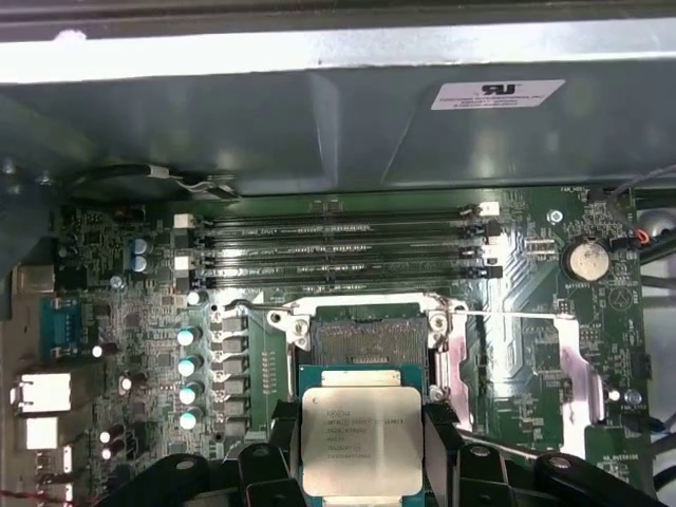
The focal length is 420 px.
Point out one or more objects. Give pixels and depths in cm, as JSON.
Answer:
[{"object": "cpu", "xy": [362, 439], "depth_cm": 14.3}, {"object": "open socket", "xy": [371, 340], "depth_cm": 21.3}, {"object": "grey case wall", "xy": [317, 127], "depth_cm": 13.2}, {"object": "board", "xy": [528, 349], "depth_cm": 21.6}]

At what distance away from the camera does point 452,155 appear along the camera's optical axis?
167 mm

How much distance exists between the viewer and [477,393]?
0.708ft

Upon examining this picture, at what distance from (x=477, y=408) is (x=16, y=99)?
0.224 m

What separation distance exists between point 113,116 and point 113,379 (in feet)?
0.497

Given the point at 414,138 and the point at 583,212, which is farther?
the point at 583,212

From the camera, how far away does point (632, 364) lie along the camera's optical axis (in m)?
0.216

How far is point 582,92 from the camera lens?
109mm

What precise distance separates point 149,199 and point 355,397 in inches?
5.86

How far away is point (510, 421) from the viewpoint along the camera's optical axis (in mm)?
215

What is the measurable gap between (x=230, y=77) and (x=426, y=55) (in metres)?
0.033

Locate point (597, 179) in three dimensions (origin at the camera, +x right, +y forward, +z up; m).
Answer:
(0.134, 0.214, 0.041)

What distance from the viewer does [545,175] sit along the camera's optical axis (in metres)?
0.208

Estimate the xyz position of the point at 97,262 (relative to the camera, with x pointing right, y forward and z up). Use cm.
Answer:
(-12.7, 21.9, -0.2)

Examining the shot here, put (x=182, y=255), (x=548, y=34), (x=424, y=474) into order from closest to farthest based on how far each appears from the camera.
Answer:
(x=548, y=34)
(x=424, y=474)
(x=182, y=255)

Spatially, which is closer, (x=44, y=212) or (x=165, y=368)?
(x=44, y=212)

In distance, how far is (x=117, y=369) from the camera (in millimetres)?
217

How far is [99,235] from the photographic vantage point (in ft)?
0.722
